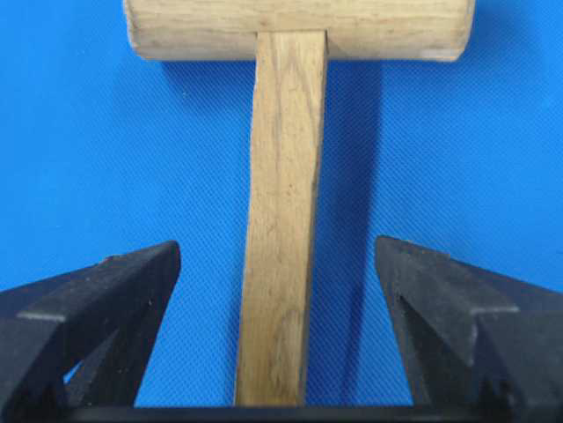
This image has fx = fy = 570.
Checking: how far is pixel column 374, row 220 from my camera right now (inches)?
6.5 in
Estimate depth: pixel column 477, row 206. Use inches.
6.4 in
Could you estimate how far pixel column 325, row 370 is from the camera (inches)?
6.0 in
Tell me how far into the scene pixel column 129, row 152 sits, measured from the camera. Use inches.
7.0 in
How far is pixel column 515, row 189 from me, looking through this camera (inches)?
6.4 in
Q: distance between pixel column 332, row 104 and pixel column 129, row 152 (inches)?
2.6 in
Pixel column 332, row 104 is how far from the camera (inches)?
7.1 in
